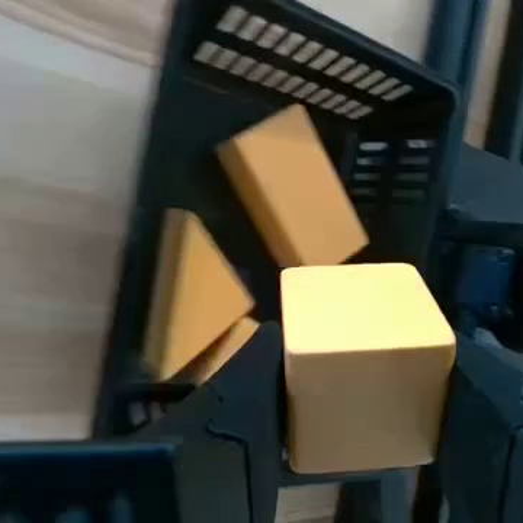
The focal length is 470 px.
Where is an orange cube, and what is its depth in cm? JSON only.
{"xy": [361, 349], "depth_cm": 7.9}
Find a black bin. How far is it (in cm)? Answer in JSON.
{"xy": [269, 87], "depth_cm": 19.3}
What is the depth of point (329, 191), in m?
0.19
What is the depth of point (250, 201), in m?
0.19
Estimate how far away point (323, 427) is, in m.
0.08
